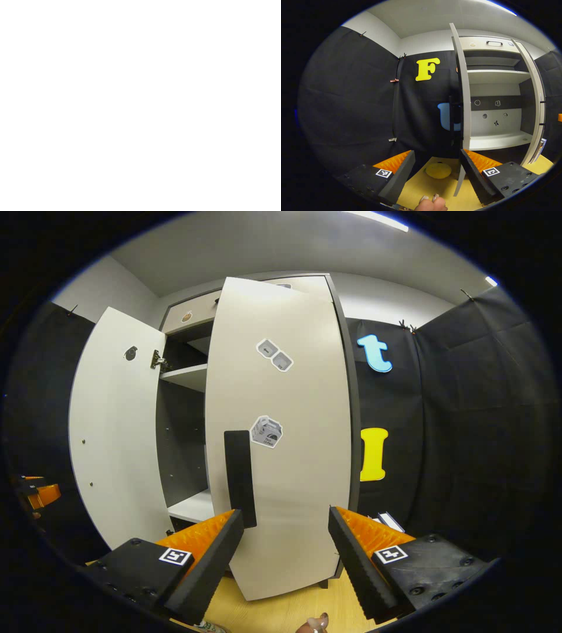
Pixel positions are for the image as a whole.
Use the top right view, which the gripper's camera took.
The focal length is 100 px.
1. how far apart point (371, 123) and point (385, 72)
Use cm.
61.1 cm
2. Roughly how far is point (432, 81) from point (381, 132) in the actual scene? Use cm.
80.4 cm
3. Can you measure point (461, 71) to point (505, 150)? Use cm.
81.5 cm
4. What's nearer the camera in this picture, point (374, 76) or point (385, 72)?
point (374, 76)
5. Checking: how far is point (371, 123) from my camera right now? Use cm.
72.1 cm
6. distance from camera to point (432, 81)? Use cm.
101.2 cm
